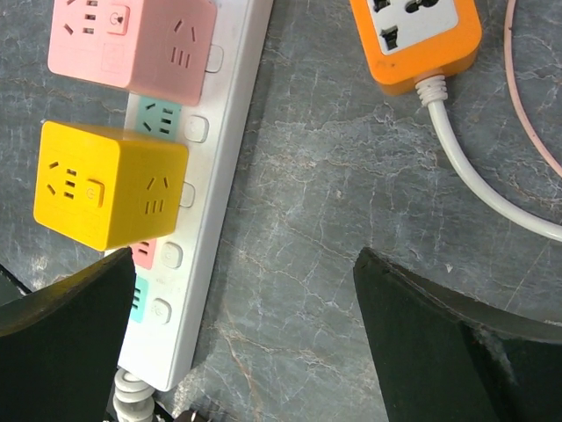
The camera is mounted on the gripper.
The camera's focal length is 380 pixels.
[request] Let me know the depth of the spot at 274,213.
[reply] I'd say 250 millimetres.
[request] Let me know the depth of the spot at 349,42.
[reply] I'd say 222 millimetres.
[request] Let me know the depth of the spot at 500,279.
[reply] I'd say 209 millimetres.
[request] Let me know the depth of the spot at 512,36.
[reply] I'd say 195 millimetres.
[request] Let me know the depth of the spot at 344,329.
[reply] I'd say 242 millimetres.
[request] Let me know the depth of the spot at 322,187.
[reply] I'd say 236 millimetres.
